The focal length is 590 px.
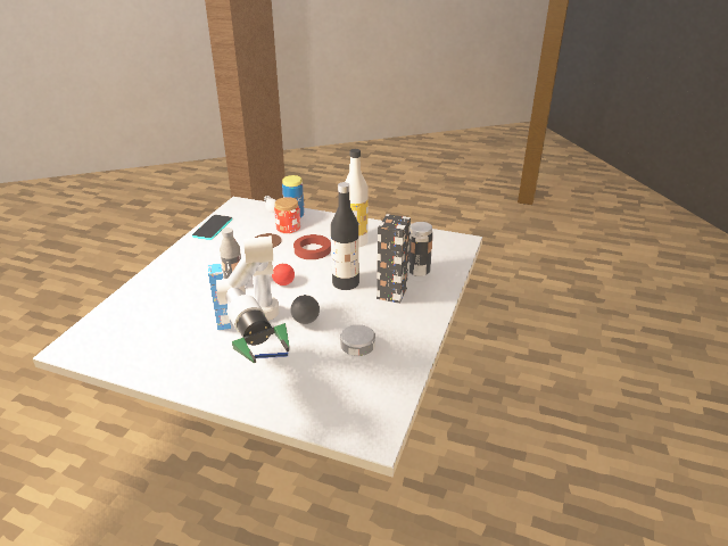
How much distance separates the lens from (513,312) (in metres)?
2.75

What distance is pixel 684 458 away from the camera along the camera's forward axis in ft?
6.75

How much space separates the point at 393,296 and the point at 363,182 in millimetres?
373

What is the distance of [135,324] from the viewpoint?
1497mm

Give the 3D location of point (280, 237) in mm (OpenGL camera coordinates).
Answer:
(-269, 115, -1874)

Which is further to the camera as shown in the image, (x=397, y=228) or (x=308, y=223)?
(x=308, y=223)

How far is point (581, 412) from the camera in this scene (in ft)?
7.33

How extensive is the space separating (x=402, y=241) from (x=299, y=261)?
16.02 inches

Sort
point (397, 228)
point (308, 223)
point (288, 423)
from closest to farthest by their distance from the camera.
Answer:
point (288, 423), point (397, 228), point (308, 223)

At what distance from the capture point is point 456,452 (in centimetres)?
207.0

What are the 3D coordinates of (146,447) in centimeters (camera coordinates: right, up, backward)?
(-77.9, -62.3, -206.9)

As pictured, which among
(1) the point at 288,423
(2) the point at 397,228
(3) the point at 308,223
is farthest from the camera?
(3) the point at 308,223

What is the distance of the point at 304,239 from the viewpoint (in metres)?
1.82

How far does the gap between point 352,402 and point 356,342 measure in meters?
0.16

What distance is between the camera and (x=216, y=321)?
146.1cm

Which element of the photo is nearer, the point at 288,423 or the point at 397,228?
the point at 288,423

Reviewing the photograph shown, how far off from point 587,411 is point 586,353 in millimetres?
345

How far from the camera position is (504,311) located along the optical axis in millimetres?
2762

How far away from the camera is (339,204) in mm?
1517

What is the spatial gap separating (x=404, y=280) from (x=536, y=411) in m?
0.98

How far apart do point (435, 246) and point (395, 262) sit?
0.35 metres

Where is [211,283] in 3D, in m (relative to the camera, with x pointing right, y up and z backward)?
(-0.369, -0.026, -1.400)
